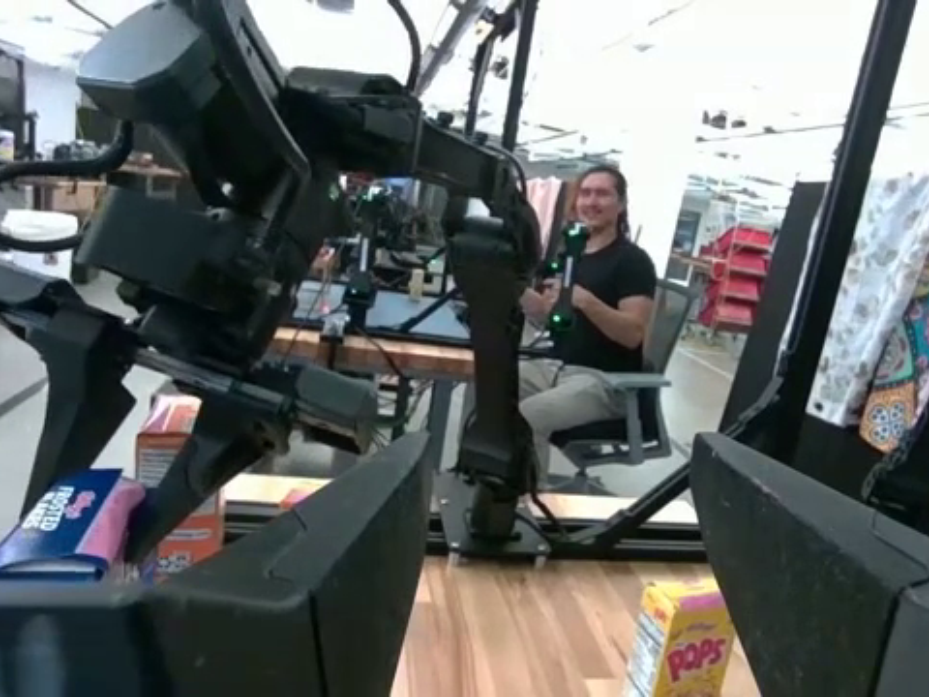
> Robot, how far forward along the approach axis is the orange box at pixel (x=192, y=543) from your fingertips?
17.7 cm
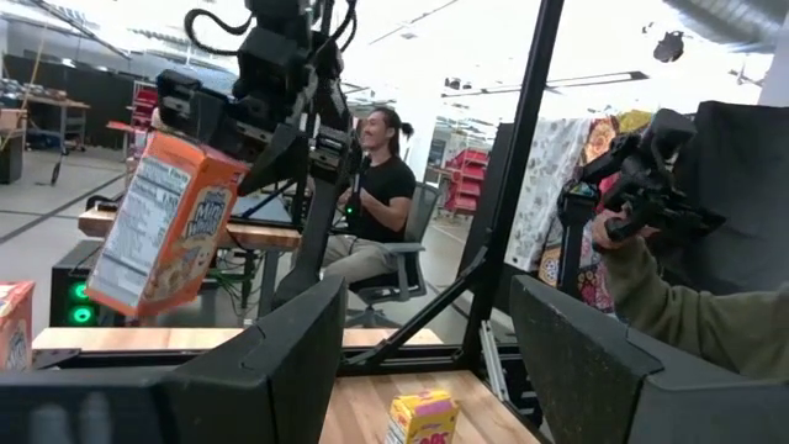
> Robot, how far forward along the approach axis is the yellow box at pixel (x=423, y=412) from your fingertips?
26.9 cm
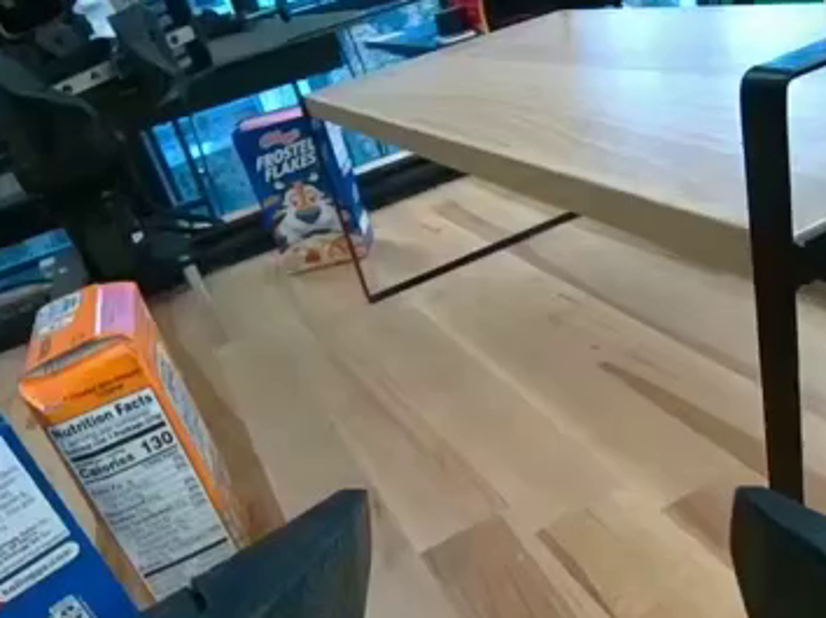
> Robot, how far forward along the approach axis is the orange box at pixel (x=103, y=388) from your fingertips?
14.3 cm
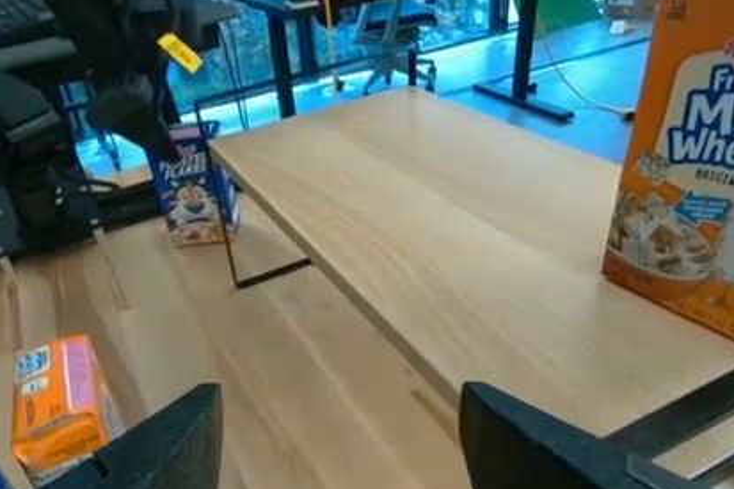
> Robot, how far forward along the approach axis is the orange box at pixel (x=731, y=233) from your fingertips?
10.4 cm
